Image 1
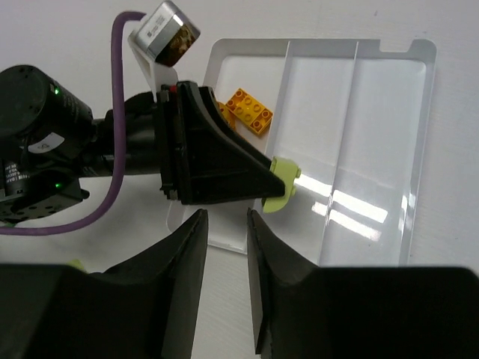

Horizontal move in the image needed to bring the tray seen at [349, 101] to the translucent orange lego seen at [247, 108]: left.
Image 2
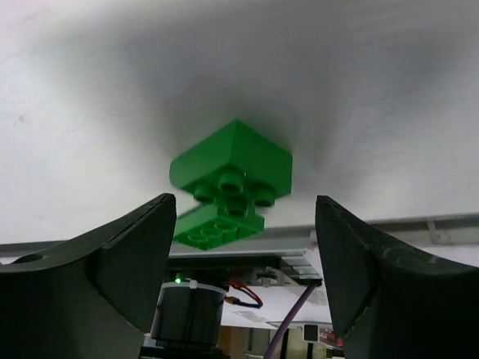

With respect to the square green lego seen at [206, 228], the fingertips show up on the right side of the frame.
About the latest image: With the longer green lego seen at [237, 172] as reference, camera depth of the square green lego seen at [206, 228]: farther.
